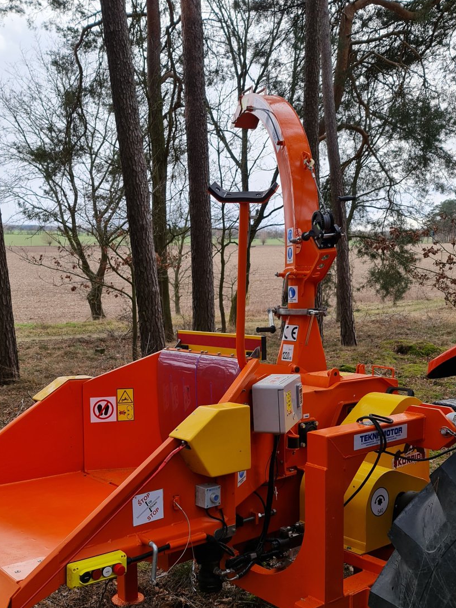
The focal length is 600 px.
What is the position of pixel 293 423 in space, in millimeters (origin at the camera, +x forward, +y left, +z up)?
(2656, -291, -537)

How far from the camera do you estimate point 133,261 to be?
8.61m

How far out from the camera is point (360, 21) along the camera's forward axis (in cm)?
1393

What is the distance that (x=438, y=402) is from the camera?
2.99 metres

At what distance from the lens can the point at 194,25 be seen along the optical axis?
33.5 ft

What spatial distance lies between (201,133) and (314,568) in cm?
865

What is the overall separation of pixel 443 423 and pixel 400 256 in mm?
12803

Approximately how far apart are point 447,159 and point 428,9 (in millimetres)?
3382

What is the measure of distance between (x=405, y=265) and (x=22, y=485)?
12.9 metres

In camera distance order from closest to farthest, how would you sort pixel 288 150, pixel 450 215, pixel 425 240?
pixel 288 150 < pixel 450 215 < pixel 425 240

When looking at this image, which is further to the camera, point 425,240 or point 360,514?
point 425,240

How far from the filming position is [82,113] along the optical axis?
14790mm

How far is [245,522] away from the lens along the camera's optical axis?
2.74 m

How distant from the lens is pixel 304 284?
3305 mm

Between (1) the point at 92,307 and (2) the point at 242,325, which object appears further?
(1) the point at 92,307

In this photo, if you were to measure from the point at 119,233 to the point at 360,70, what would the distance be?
6766mm

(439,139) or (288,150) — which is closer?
(288,150)

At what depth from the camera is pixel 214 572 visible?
8.70ft

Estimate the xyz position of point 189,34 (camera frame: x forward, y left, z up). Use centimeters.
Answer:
(1021, 63, 439)

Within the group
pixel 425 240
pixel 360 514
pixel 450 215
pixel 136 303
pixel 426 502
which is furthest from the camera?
pixel 425 240

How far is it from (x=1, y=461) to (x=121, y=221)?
10.9 meters

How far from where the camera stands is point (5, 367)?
920 centimetres

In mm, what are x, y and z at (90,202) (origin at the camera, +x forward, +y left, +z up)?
(14766, 3332, 2445)
